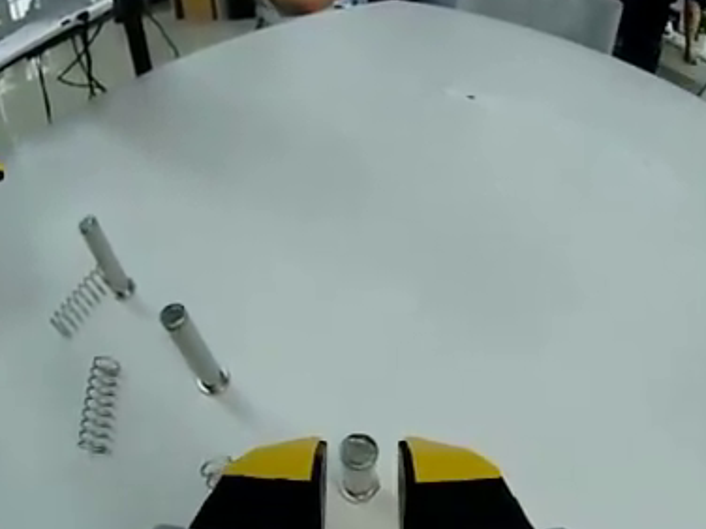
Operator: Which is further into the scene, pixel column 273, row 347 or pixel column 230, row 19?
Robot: pixel column 230, row 19
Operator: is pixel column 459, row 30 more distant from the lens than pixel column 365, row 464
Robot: yes
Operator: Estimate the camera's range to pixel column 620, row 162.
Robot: 14 inches
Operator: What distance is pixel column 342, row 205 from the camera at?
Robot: 11 inches
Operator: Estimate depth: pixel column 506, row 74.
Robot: 20 inches
